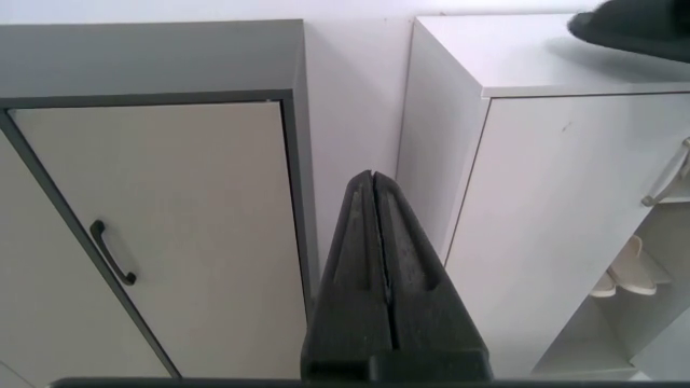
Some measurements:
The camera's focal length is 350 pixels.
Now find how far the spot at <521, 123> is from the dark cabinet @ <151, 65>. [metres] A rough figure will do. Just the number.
0.35
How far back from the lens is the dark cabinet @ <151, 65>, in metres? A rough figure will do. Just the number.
0.34
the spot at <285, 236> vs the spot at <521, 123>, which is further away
spot at <285, 236>
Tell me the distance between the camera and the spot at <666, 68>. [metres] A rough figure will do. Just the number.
0.33
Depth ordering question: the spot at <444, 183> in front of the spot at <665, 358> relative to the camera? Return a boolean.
True
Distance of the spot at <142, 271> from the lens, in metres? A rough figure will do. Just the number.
0.42
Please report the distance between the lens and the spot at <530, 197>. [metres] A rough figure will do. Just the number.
0.38
